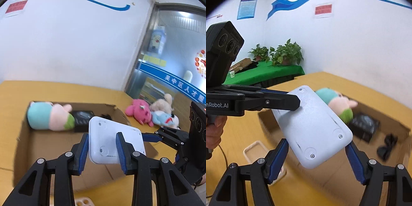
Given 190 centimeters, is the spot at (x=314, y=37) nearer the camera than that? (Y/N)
Y

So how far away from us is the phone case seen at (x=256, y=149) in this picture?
28.4 centimeters

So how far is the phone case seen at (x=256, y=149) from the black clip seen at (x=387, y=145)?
46.2 centimeters

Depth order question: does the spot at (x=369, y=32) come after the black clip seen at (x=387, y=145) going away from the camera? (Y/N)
Y

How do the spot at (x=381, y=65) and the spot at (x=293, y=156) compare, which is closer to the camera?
the spot at (x=293, y=156)

